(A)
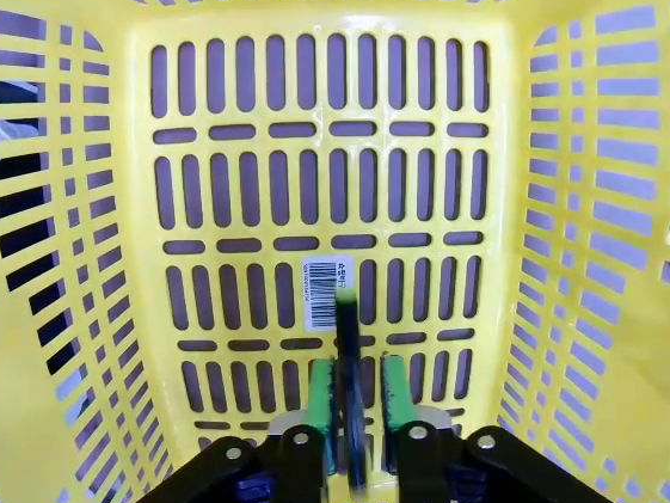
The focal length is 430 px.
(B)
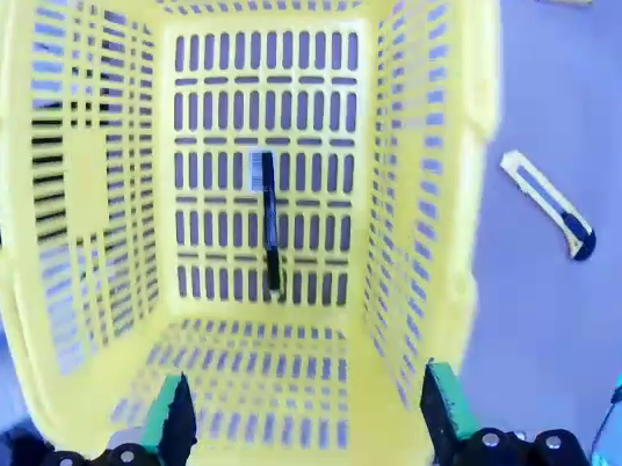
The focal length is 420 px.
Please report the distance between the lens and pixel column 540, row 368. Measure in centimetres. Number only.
40.2
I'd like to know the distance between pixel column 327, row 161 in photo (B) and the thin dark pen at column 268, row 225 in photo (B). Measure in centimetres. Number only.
7.5
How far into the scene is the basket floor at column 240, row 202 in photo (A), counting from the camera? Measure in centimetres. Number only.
19.7
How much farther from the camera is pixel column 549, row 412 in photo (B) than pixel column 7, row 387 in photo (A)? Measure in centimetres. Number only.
30.9
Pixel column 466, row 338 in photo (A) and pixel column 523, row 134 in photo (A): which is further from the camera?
pixel column 466, row 338 in photo (A)
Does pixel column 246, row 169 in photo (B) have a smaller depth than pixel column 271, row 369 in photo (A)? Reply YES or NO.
NO.
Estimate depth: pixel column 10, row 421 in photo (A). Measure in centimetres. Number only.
10.3
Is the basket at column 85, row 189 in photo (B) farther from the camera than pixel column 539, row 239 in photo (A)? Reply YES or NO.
YES.
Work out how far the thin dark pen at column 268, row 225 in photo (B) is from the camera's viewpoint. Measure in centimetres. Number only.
36.1
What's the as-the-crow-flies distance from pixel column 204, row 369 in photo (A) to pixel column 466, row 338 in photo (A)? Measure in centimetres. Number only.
14.4
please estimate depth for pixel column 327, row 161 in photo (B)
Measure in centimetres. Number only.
35.7
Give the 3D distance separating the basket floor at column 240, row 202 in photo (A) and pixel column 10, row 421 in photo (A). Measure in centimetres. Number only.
13.6
